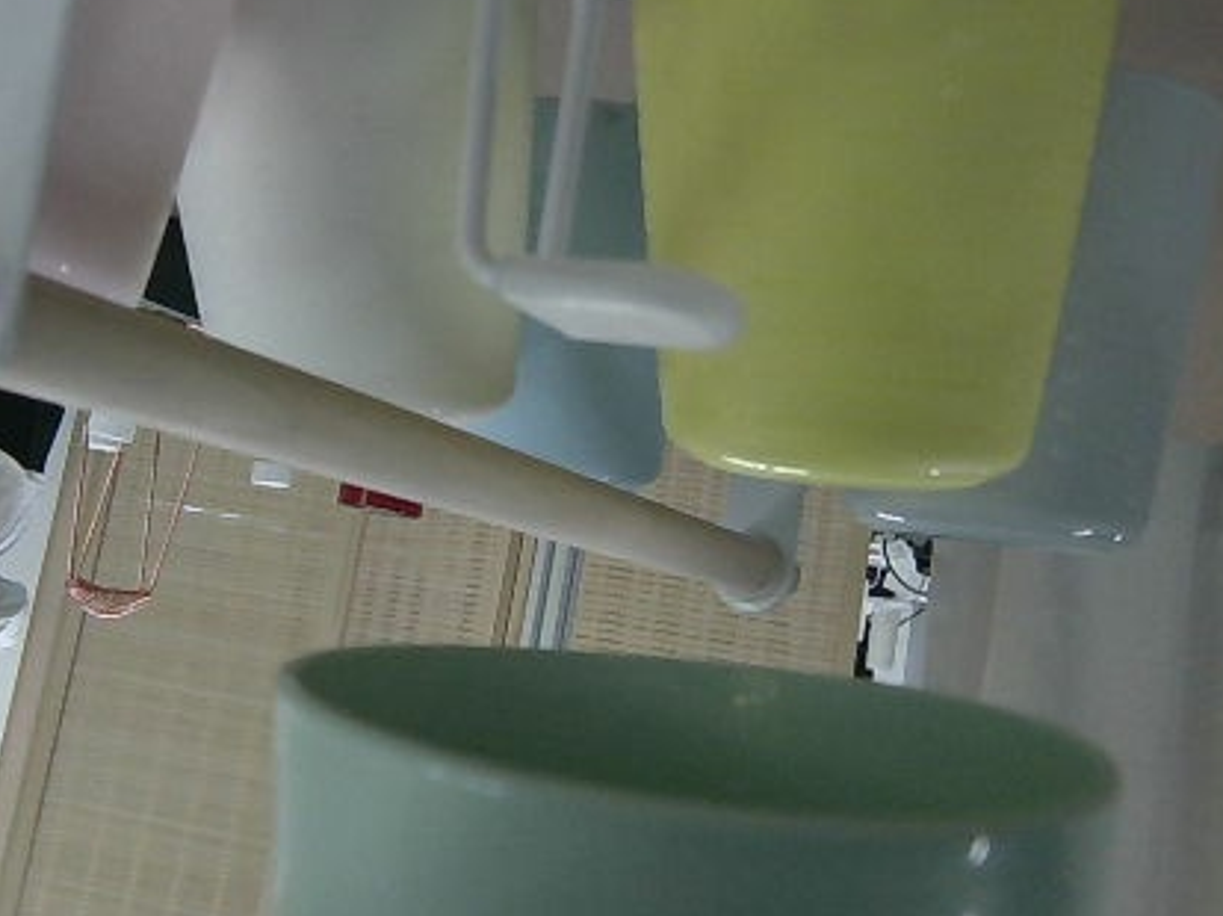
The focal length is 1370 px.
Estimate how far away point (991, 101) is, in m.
0.187
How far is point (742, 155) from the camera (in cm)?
19.7
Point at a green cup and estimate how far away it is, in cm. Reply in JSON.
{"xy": [568, 867], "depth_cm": 10.2}
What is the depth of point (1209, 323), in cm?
62.7
